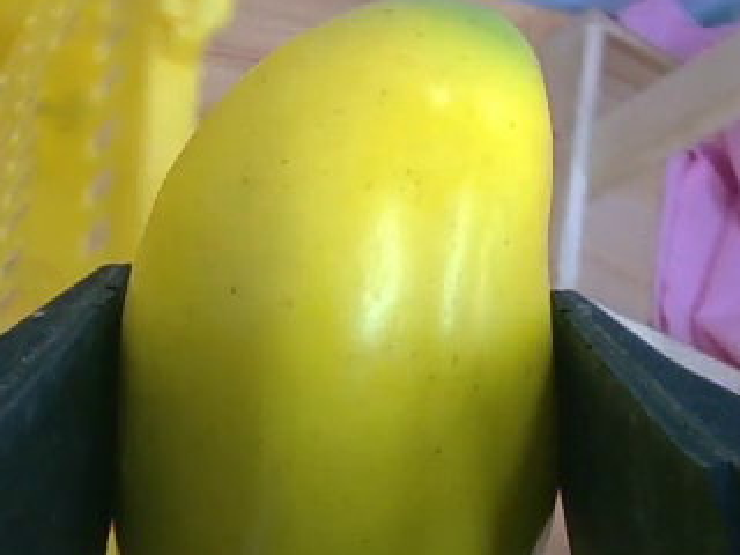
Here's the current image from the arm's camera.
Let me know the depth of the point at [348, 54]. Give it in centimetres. 11.7 centimetres
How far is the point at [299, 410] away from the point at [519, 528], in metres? 0.035 metres
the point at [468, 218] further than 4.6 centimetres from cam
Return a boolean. true
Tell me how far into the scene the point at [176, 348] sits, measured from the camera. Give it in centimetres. 11.0 centimetres
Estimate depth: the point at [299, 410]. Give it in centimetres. 10.3 centimetres
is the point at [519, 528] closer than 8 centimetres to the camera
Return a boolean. false
